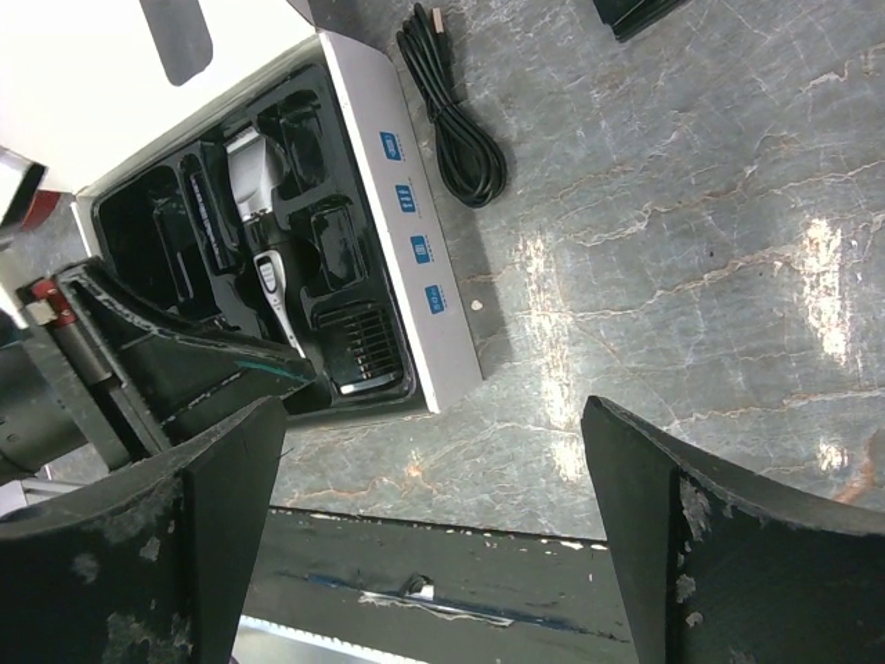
Would you need to slide right to line up with the black moulded tray seen at (173, 241)?
Answer:
no
How far is the box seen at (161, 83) laterally from where the fingertips are? Give it in cm. Tell me briefly.
Answer:
About 17.0 cm to the left, I think.
What's the along-axis gap between the gripper tips and the black moulded tray seen at (173, 241)? Give it in cm. Tell me briefly.
Answer:
About 24.1 cm, forward only.
